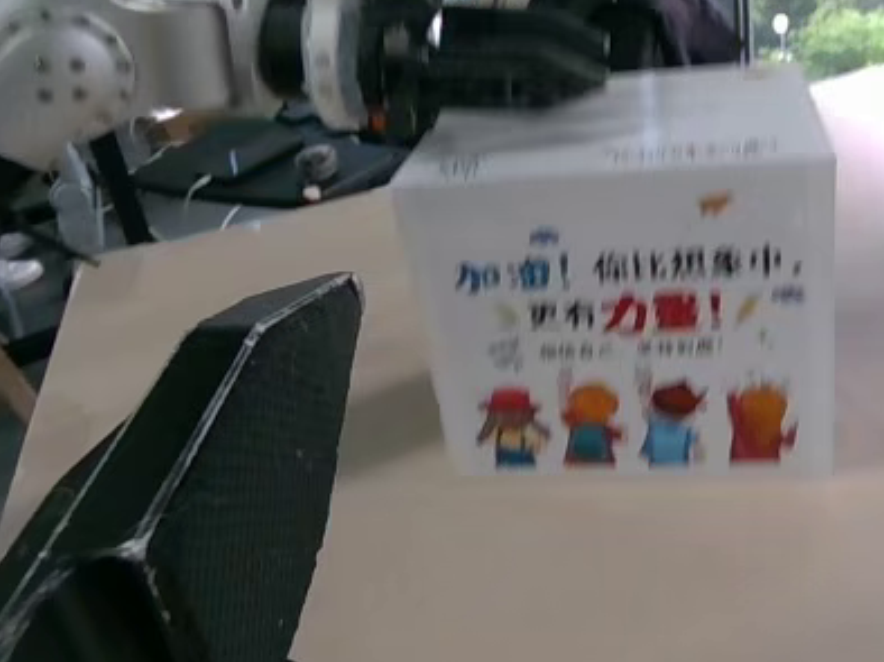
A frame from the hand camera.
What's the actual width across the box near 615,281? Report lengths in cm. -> 16 centimetres
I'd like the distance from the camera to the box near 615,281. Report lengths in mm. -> 333 millimetres
